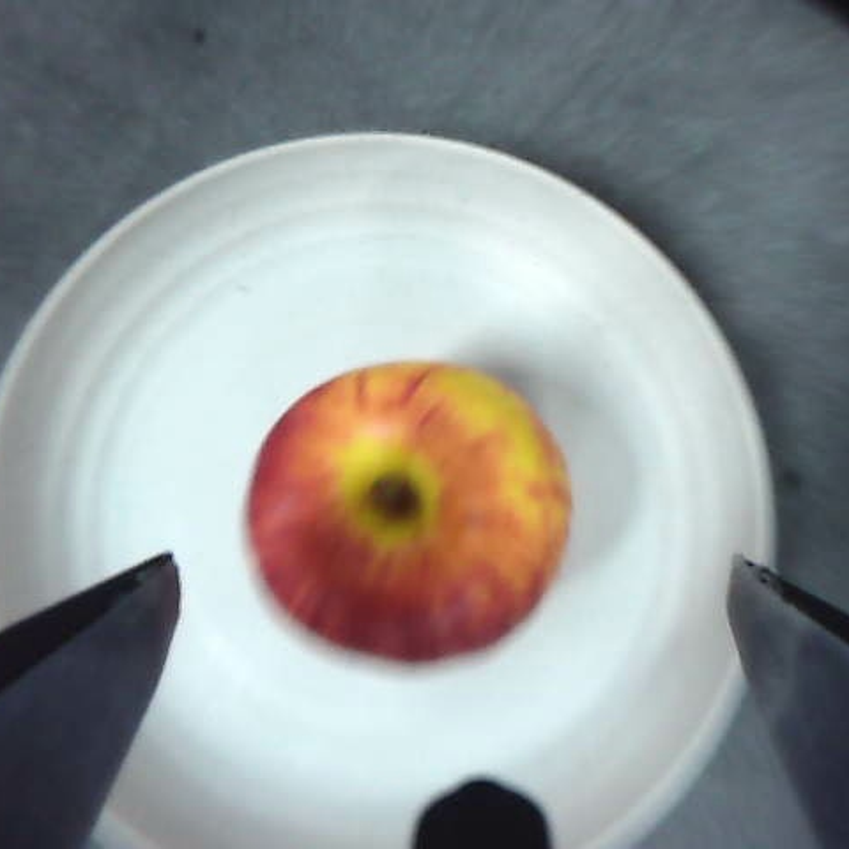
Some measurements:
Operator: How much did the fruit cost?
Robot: I can't tell what the fruit cost from a photo.
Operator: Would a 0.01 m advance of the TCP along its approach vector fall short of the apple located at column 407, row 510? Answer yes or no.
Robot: yes
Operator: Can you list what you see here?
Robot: I see a red and yellow apple on a white plate, a grey surface, and the dark tips of a gripper.
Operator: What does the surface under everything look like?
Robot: A plain, mottled grey surface
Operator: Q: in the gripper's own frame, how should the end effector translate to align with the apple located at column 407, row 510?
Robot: 0.012 m left, then 0.002 m up
